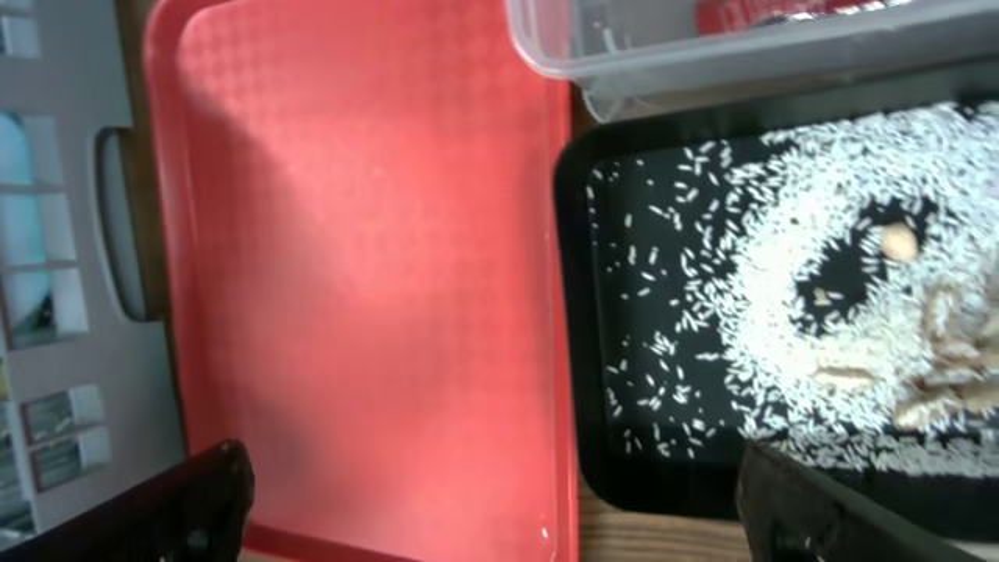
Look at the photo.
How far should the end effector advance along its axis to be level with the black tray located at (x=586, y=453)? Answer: about 5.0 inches
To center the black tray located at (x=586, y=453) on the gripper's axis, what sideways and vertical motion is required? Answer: right: 1.8 inches, then down: 4.6 inches
